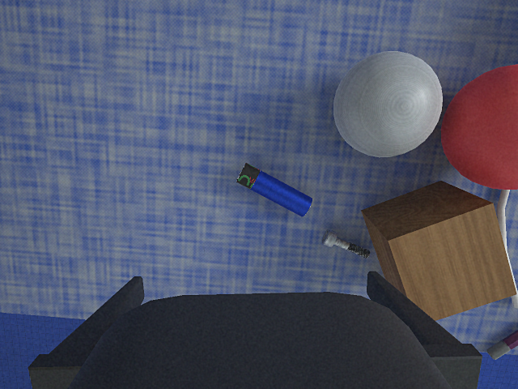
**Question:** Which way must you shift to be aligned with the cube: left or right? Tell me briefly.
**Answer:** Going by the photo, right.

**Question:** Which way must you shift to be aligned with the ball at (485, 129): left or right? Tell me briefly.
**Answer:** Going by the photo, right.

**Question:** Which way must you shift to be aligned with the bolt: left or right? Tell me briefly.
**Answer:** Going by the photo, right.

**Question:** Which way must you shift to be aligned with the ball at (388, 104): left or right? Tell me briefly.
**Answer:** Going by the photo, right.

